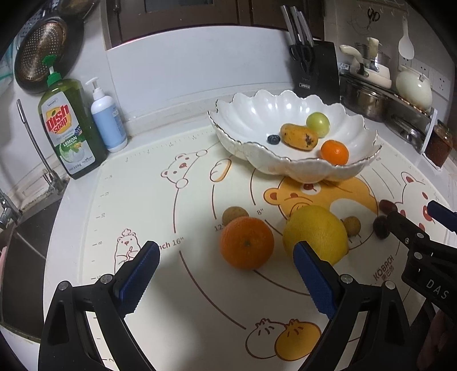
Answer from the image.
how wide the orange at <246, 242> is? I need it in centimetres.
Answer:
4.6
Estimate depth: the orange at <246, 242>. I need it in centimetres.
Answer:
13.3
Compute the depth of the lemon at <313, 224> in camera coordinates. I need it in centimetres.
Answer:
12.3
